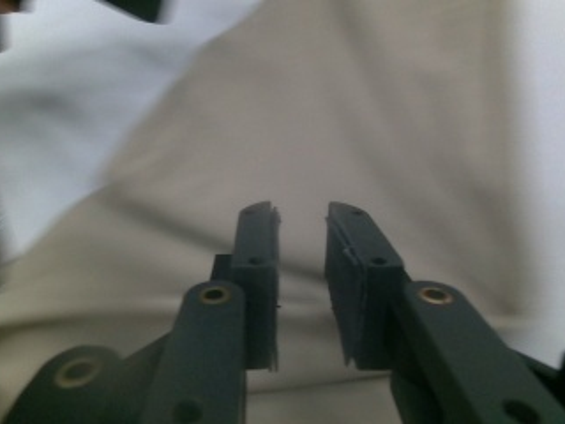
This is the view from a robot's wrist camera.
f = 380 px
**What's the z-distance of the blurred cloth located at (x=352, y=113) from the camera? I need it in m.**
0.198

**Between the point at (x=198, y=218) and the point at (x=331, y=41), which is nearer the lens?**
point at (x=198, y=218)

**Which lies at a shorter distance from the camera: the point at (x=75, y=255) or the point at (x=97, y=179)?**
point at (x=75, y=255)

